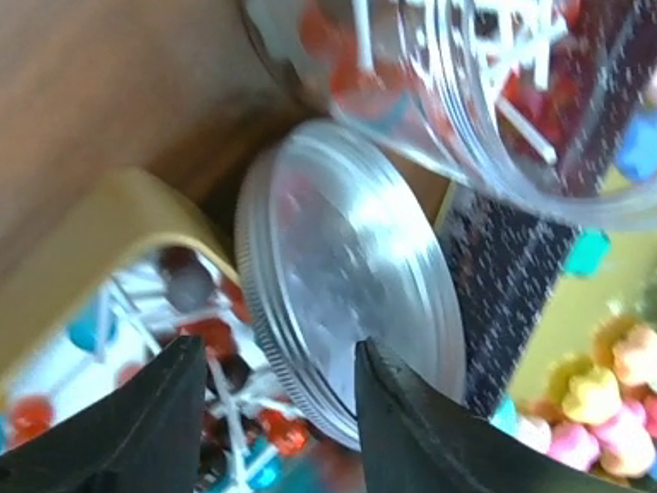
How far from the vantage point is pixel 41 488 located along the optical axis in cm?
6.7

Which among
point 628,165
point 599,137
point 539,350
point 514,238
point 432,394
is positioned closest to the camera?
point 432,394

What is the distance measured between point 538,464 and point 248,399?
137 mm

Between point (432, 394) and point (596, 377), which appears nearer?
point (432, 394)

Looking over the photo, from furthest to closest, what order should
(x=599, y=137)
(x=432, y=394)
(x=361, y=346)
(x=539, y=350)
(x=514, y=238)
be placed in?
(x=539, y=350) > (x=514, y=238) > (x=599, y=137) > (x=361, y=346) > (x=432, y=394)

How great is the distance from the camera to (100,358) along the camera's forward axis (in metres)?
0.192

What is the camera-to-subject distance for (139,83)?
0.174m

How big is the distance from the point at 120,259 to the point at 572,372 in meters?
0.204

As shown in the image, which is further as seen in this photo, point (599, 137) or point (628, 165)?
point (628, 165)

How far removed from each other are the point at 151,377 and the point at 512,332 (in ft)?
0.397

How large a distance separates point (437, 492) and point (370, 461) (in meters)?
0.043

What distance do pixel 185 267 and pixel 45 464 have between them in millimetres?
112

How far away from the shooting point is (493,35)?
145 millimetres

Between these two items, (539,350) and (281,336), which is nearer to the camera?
(281,336)

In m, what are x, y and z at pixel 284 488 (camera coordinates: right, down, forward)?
(-0.015, 0.083, 0.226)

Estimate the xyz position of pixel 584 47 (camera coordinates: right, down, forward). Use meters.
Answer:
(0.067, -0.053, 0.184)

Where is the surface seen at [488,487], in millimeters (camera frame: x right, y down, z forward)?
(17, 26, 74)

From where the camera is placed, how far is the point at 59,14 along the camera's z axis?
6.32 inches

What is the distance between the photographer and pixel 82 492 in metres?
0.065

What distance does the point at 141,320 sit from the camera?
0.632 ft

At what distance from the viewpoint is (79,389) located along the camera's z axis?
0.193 meters

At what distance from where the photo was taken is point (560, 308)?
0.859 feet

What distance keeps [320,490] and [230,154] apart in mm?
112
